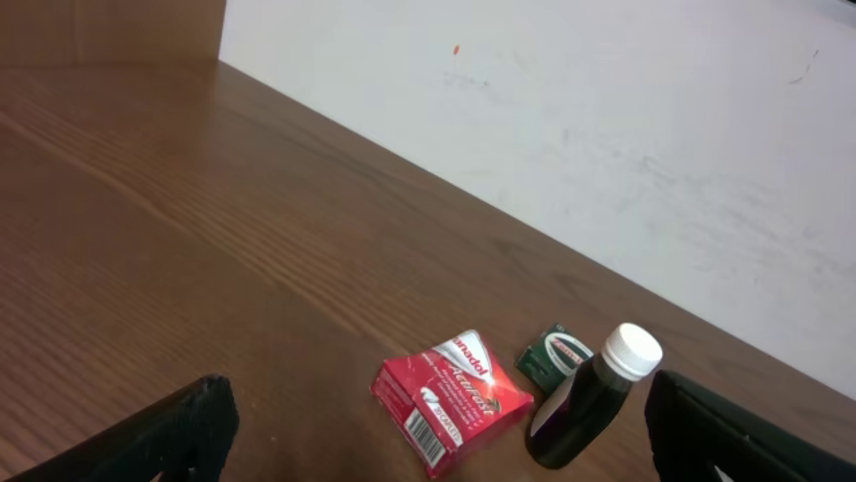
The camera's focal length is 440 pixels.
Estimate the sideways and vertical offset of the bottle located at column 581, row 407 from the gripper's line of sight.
9.5 cm right / 14.2 cm down
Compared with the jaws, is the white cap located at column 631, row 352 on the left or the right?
Right
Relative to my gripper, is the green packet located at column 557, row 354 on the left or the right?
Right
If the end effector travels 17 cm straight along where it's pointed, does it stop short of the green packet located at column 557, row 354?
Yep
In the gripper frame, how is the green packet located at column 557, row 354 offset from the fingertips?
10.5 cm right / 17.1 cm down / 21.4 cm forward
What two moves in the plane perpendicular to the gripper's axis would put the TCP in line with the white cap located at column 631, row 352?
12.0 cm right / 9.9 cm down
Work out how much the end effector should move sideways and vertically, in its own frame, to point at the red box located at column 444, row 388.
0.9 cm right / 13.0 cm down
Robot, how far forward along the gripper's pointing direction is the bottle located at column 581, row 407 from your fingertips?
Around 13.0 cm
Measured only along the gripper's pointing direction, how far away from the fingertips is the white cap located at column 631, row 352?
Around 13.1 cm
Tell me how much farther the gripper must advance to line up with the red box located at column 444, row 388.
Around 13.4 cm
